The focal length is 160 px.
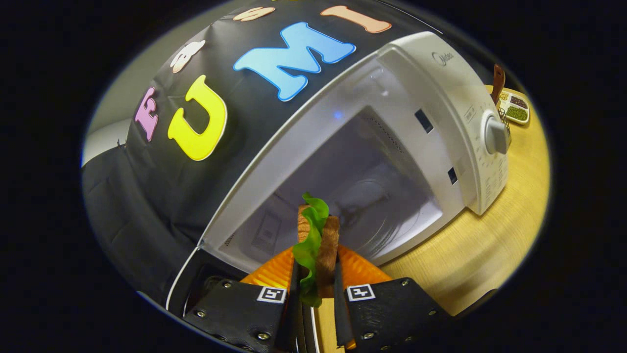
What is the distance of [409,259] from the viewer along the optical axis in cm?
17.5

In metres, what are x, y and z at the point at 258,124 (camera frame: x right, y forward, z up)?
(-0.176, 0.444, 0.198)

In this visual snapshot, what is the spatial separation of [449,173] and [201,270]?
0.32 m

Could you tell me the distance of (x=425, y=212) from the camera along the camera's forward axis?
0.17 metres

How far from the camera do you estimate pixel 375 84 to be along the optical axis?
87 millimetres

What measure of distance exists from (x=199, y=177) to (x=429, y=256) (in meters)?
0.74

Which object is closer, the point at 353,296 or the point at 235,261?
the point at 353,296

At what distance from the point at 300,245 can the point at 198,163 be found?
23.82 inches

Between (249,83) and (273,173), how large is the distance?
18.71 inches

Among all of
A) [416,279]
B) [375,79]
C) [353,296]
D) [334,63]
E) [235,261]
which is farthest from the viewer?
[334,63]

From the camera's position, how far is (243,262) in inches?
7.84

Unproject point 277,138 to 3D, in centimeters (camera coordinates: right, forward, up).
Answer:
(-2.7, 10.6, 3.4)

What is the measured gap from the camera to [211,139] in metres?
0.45

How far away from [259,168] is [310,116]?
5.9 cm

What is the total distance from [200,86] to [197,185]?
458 mm

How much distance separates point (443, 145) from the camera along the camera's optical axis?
10.5cm

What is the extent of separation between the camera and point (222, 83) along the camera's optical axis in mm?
379

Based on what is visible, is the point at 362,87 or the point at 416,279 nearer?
the point at 362,87

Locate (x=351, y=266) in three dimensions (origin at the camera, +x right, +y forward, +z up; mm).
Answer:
(26, 95, -70)

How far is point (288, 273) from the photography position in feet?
0.29

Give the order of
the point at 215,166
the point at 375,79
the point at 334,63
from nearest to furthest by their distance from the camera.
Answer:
the point at 375,79, the point at 334,63, the point at 215,166

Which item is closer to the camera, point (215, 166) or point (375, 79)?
point (375, 79)

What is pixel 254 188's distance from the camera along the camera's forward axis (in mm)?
127
